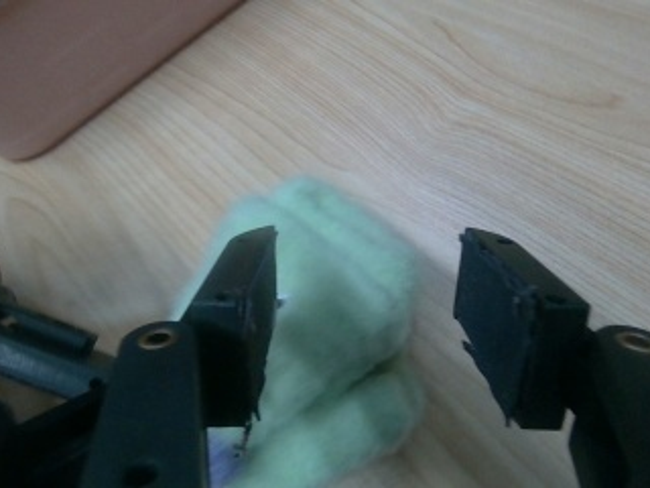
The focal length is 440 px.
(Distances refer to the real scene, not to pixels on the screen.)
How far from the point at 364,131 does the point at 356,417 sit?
0.129 meters

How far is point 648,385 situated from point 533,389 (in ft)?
0.059

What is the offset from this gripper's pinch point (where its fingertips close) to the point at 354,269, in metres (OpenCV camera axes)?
(0.001, 0.002, 0.034)

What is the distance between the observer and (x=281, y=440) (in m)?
0.130

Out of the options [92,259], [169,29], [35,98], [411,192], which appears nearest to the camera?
[411,192]

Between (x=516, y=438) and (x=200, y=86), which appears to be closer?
(x=516, y=438)

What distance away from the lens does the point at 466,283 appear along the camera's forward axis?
0.331ft

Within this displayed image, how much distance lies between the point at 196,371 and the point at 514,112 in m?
0.179

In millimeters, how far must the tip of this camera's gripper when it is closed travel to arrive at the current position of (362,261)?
38

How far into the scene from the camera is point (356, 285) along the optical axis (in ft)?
0.460

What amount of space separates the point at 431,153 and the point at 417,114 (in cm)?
2.3

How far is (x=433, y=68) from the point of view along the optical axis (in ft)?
0.698

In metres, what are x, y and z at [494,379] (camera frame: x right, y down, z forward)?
(0.033, 0.026, 0.085)

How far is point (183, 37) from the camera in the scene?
10.33 inches

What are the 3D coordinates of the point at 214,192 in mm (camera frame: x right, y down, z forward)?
(-52, -25, 209)

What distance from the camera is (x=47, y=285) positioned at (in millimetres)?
208

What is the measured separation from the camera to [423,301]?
0.529 feet

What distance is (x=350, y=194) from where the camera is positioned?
190mm

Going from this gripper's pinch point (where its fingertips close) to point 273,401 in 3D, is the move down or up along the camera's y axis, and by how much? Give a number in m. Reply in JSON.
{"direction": "down", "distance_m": 0.038}

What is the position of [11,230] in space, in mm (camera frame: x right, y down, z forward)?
(-166, -7, 231)

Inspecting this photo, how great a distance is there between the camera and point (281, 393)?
12.6 centimetres

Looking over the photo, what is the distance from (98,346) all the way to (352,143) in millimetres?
141

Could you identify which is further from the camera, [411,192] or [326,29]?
[326,29]

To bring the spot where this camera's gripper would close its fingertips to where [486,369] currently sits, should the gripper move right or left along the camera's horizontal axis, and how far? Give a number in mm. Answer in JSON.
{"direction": "right", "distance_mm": 24}

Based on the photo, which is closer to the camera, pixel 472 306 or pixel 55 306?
pixel 472 306

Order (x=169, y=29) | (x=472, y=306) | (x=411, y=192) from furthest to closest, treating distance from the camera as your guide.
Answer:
(x=169, y=29)
(x=411, y=192)
(x=472, y=306)

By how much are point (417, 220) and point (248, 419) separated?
11.9cm
